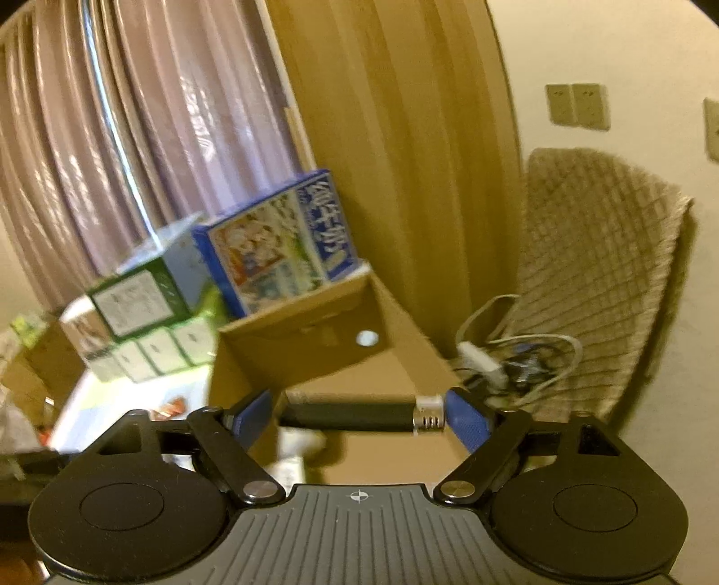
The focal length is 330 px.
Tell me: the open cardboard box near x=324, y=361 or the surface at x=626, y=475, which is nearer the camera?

The surface at x=626, y=475

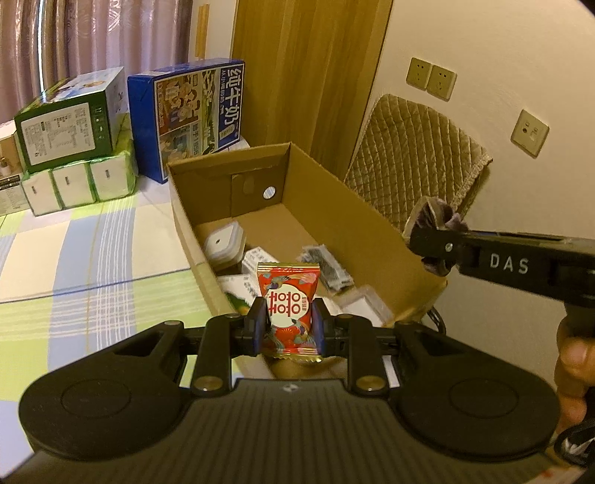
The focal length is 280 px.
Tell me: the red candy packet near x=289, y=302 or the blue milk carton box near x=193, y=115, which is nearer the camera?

The red candy packet

